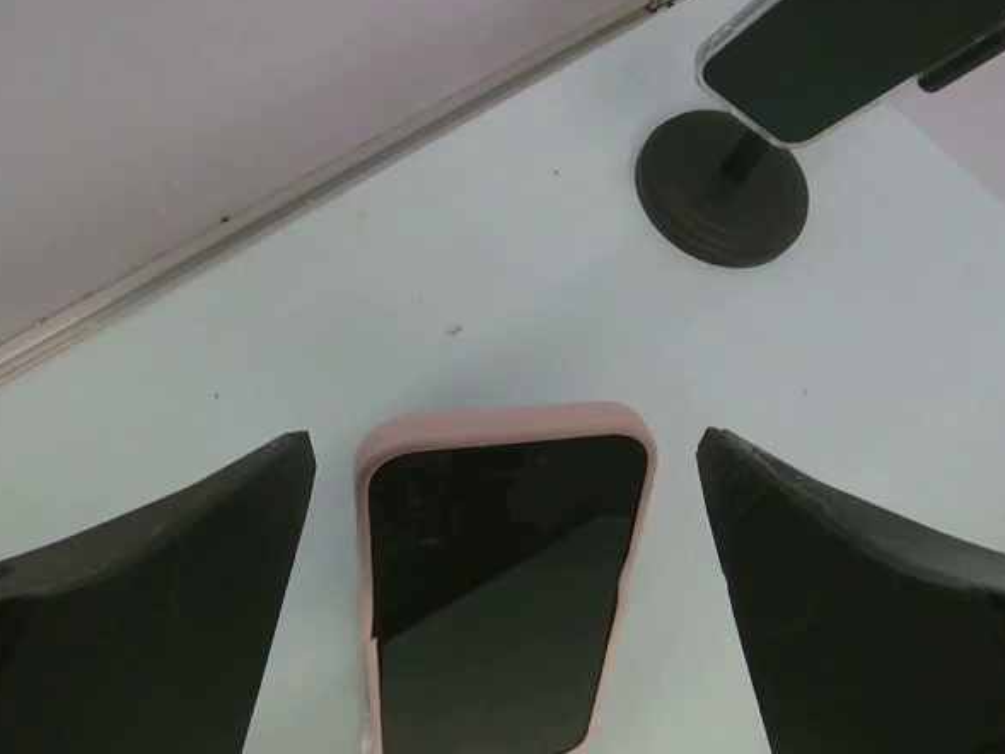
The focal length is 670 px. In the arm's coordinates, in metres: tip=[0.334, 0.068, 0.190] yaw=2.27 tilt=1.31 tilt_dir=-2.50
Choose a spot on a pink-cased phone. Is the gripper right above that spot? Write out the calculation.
Pink-cased phone: pixel (429, 434)
Going straight down, the gripper lands at: (495, 444)
Offset right in the picture ~ -0.017 m
Offset up in the picture ~ 0.002 m
Picture right, in the arm's axes = (cos(yaw), sin(yaw)) = (cos(2.27), sin(2.27)) = (-0.644, 0.765)
Picture up, in the arm's axes = (-sin(yaw), cos(yaw)) = (-0.765, -0.644)
Move = offset right * picture right + offset up * picture up = -0.017 * (-0.644, 0.765) + 0.002 * (-0.765, -0.644) = (0.009, -0.014) m
Goal = tip + move = (0.334, 0.068) + (0.009, -0.014) = (0.343, 0.054) m
Distance to move = sqrt(0.009**2 + (-0.014)**2) = 0.017 m
Lined up (within 0.02 m)? 0.017 < 0.02, so yes
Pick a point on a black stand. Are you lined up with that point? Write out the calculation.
Black stand: pixel (724, 195)
Going straight down, the gripper lands at: (495, 444)
Offset right in the picture ~ 0.166 m
Offset up in the picture ~ 0.208 m
Picture right, in the arm's axes = (cos(yaw), sin(yaw)) = (cos(2.27), sin(2.27)) = (-0.644, 0.765)
Picture up, in the arm's axes = (-sin(yaw), cos(yaw)) = (-0.765, -0.644)
Move = offset right * picture right + offset up * picture up = 0.166 * (-0.644, 0.765) + 0.208 * (-0.765, -0.644) = (-0.266, -0.007) m
Goal = tip + move = (0.334, 0.068) + (-0.266, -0.007) = (0.068, 0.061) m
Distance to move = sqrt((-0.266)**2 + (-0.007)**2) = 0.266 m
Lined up (within 0.02 m)? 0.266 >= 0.02, so no
